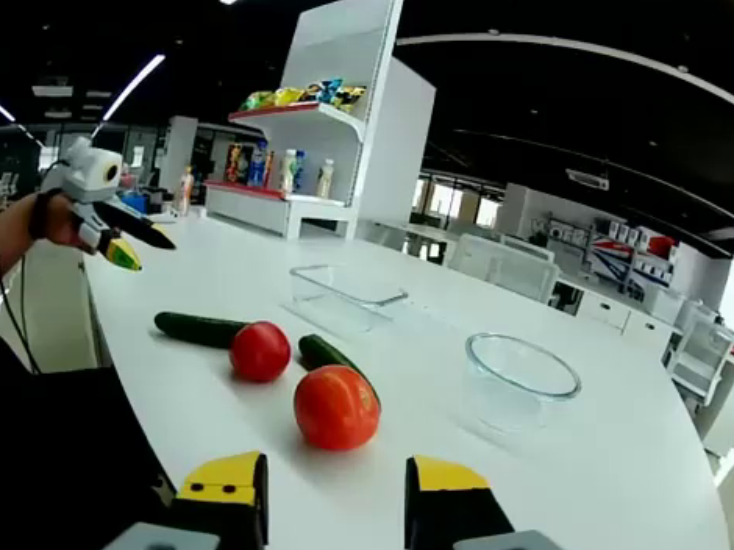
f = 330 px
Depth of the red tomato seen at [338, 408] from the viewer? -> 25.5 centimeters.
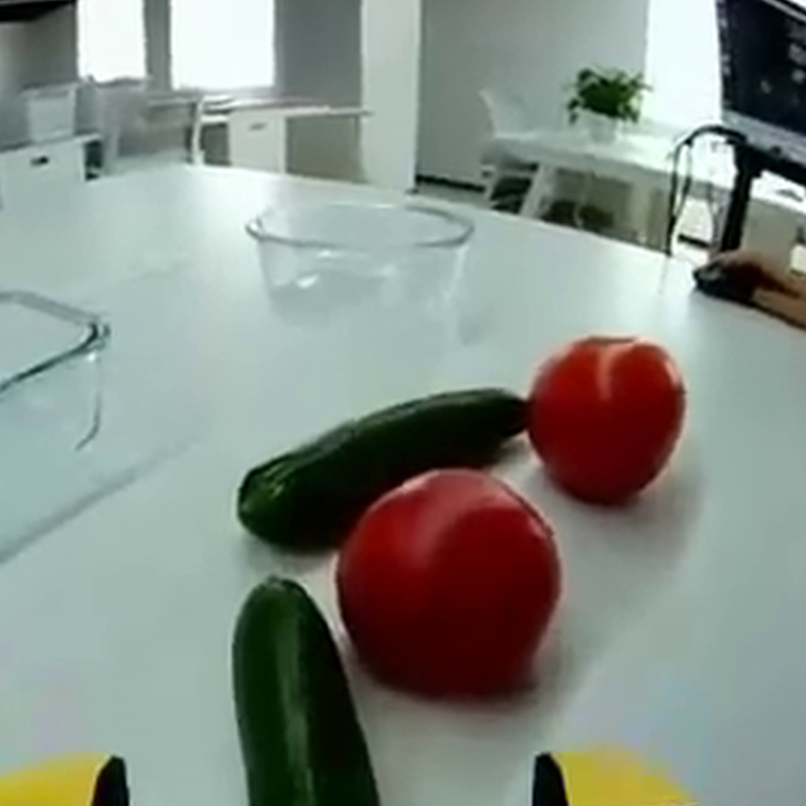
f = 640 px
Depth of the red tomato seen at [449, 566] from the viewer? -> 17.2 centimeters.
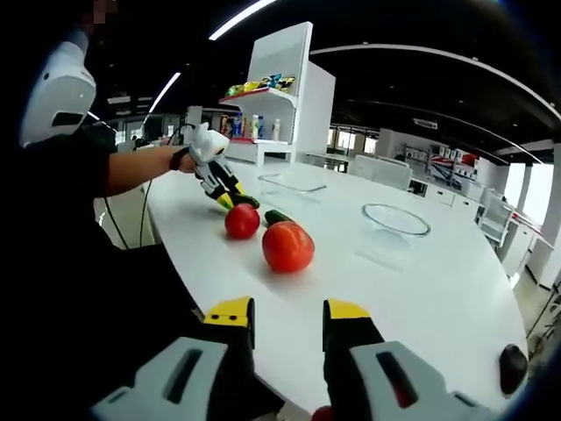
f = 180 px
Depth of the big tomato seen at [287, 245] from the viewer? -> 24.7 centimeters.
